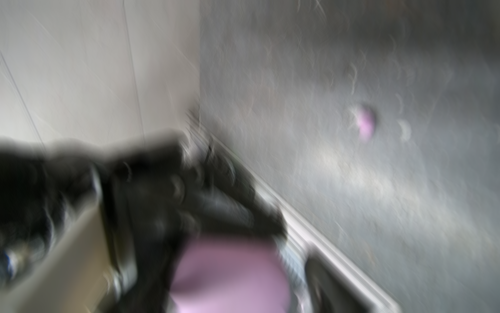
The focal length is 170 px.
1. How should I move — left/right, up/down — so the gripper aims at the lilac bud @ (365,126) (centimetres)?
Right 15.3 cm, then up 2.5 cm
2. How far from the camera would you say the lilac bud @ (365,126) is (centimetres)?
20.7 cm
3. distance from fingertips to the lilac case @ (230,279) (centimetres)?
1.6 cm
